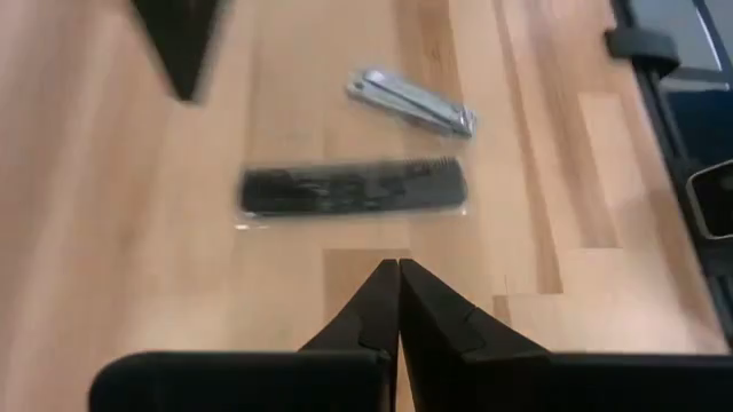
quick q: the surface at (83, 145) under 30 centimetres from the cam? Yep.
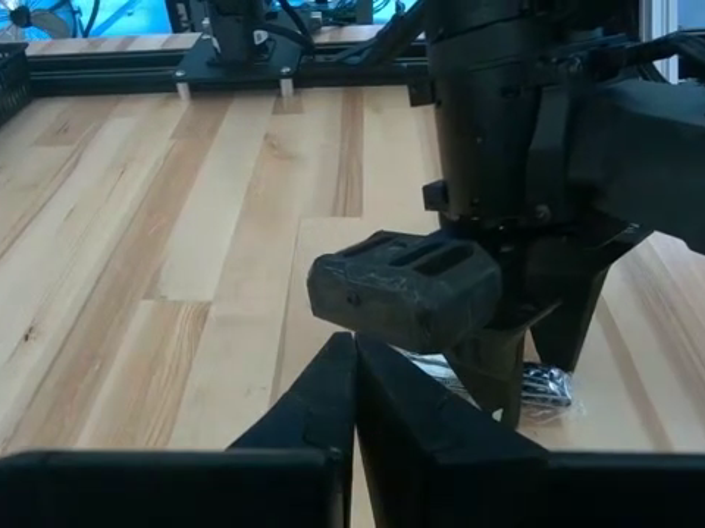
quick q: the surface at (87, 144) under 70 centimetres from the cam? Yep.
